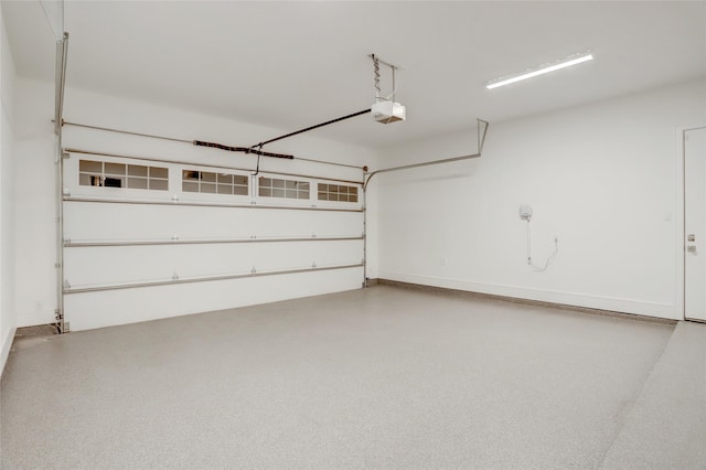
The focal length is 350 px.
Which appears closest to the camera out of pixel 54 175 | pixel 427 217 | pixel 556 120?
pixel 54 175

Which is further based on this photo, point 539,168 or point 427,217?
point 427,217

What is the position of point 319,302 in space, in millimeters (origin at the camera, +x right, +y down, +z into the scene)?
(-557, 1123, 5863)

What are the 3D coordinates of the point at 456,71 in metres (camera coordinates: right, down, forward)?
(1.11, -1.77, 3.82)

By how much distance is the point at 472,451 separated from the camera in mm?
1888

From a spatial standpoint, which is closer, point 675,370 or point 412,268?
point 675,370

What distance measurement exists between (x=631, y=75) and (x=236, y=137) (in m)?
5.20

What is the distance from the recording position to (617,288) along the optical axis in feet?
15.2

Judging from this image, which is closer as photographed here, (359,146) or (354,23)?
(354,23)

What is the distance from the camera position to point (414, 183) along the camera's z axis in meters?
7.07

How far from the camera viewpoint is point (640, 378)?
2.76 meters

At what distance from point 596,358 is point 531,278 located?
90.3 inches

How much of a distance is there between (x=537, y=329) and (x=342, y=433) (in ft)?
10.1

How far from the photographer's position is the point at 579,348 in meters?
3.50

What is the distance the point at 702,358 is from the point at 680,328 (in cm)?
106

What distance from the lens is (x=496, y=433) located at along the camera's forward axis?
6.75 ft

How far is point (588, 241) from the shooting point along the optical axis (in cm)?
486

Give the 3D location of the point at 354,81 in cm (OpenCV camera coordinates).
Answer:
(2, -176, 406)

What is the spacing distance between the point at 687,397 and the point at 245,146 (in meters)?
5.74

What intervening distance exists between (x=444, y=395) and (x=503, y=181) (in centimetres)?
420

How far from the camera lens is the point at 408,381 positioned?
9.10 feet

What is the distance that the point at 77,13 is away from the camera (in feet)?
9.18

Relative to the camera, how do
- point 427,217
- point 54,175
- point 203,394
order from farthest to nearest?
point 427,217
point 54,175
point 203,394
